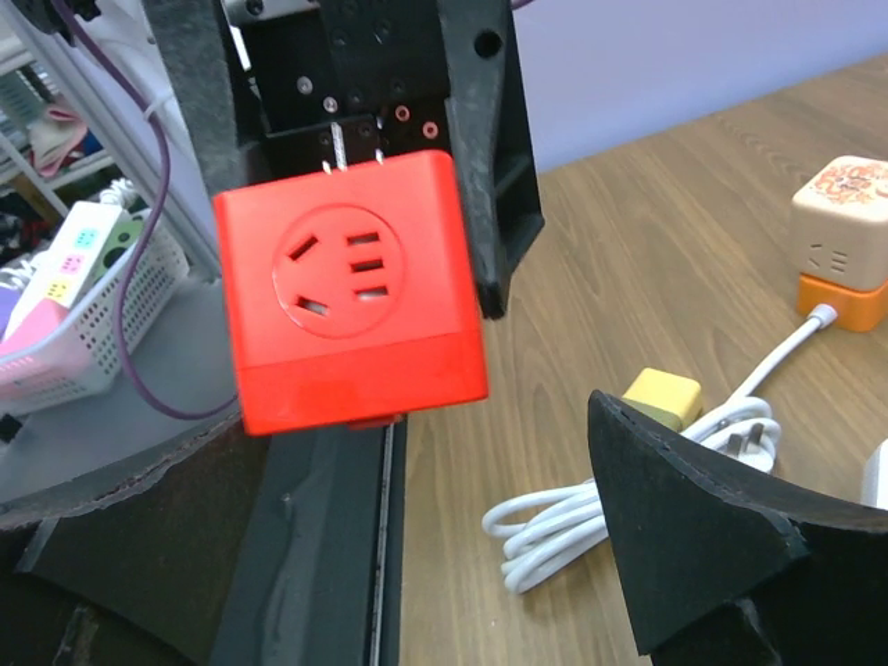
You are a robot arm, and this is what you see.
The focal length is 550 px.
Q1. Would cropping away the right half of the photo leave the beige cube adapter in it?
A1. no

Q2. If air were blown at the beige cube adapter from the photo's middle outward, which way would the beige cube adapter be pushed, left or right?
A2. right

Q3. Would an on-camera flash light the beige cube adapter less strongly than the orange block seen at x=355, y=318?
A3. yes

